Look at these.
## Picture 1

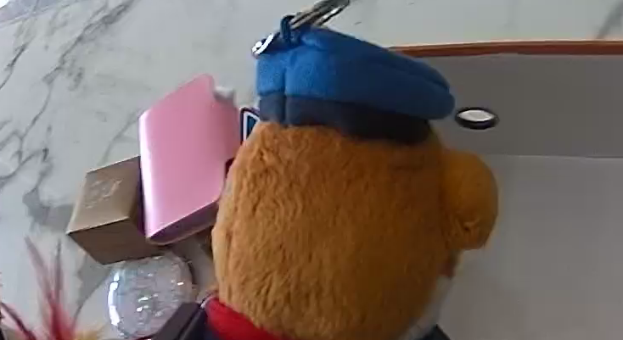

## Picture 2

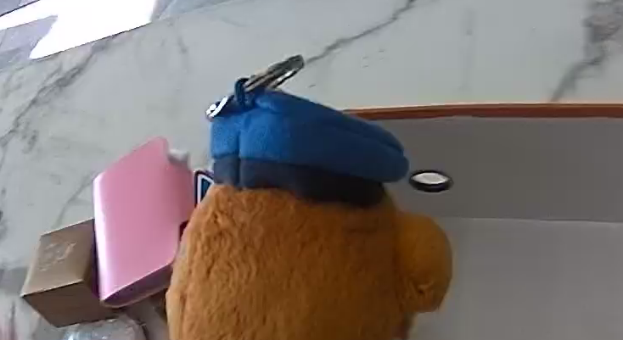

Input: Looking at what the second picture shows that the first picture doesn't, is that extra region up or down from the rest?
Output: up
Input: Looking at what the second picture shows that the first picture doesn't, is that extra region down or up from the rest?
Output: up
